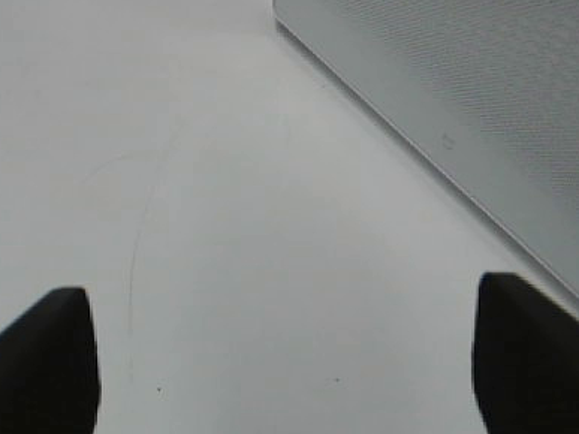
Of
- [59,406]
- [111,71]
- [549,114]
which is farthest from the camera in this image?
[111,71]

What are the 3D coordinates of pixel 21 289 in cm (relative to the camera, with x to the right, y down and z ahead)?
(-14.3, 3.8, 40.0)

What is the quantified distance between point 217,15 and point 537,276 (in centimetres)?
29.5

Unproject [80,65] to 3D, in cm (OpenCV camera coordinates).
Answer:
(-14.6, -10.6, 50.8)

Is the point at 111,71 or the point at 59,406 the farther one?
the point at 111,71

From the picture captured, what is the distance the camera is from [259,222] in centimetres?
43.3

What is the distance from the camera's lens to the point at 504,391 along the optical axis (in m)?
0.111

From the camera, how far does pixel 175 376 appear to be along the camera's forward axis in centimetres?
37.4

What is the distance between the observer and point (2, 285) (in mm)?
401

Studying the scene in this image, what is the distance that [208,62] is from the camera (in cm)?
51.5

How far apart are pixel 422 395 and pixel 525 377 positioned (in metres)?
0.282

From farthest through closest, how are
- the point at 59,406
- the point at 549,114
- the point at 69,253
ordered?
the point at 69,253
the point at 549,114
the point at 59,406

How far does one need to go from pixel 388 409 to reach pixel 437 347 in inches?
1.72

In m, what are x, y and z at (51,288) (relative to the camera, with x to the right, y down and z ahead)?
(-0.128, 0.038, 0.402)

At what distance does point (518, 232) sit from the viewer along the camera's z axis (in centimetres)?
42.5

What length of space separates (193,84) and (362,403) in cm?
24.6

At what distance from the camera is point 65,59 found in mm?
511

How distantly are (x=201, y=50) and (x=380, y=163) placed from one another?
0.523 ft

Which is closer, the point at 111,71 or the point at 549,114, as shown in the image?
the point at 549,114

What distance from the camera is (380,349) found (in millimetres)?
388

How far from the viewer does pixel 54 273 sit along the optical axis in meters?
0.407

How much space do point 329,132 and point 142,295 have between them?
163 mm

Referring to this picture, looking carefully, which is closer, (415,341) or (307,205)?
(415,341)
